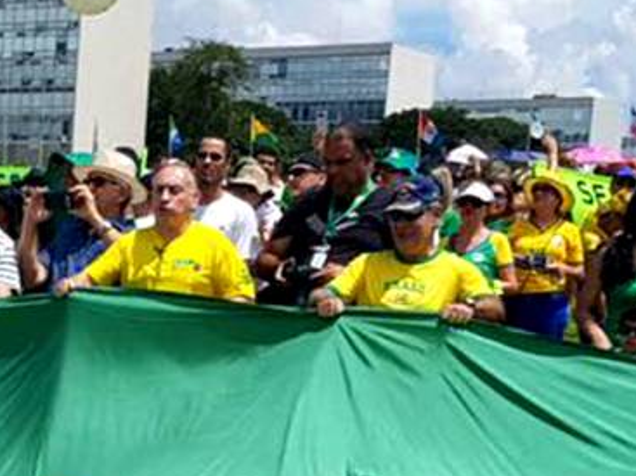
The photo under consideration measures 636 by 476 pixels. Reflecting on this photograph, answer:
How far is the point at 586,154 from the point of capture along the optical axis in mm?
25478

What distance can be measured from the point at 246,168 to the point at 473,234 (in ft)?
9.23

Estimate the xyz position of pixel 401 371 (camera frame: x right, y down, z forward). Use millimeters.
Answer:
(304, 488, 5737)

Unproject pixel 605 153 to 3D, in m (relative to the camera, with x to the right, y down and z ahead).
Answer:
(4.80, -1.41, 26.39)

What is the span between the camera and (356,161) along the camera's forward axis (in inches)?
272

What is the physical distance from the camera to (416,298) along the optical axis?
5.98 m

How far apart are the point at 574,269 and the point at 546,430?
2668mm

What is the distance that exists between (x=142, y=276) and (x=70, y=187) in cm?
105

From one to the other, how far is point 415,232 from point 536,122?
1603 centimetres

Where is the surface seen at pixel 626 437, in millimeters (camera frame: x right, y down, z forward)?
(1056, 682, 5358)

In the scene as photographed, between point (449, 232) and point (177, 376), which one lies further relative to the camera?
point (449, 232)

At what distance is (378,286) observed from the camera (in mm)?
6072

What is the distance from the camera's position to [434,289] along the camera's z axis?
600cm

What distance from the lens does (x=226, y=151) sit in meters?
8.27

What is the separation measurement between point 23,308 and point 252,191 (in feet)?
10.8

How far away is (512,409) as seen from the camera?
5.56 metres

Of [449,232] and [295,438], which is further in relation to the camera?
[449,232]

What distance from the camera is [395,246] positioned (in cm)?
613

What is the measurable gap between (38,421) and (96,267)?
749 mm

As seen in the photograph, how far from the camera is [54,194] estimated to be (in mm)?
8091
